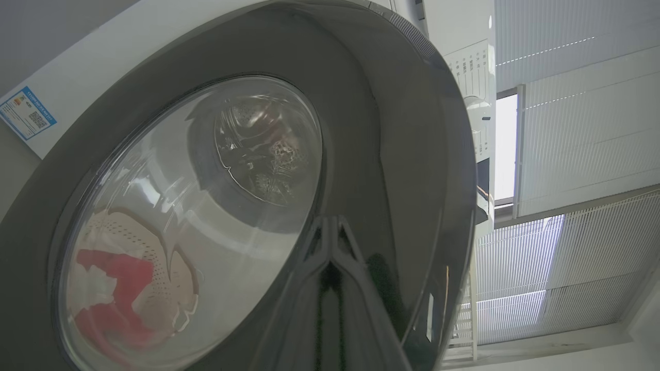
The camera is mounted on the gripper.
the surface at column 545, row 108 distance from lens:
112 centimetres
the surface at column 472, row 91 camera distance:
36 centimetres
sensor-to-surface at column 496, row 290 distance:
189 centimetres
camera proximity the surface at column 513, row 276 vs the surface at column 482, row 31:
The surface at column 482, row 31
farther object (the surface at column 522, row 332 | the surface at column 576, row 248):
The surface at column 522, row 332
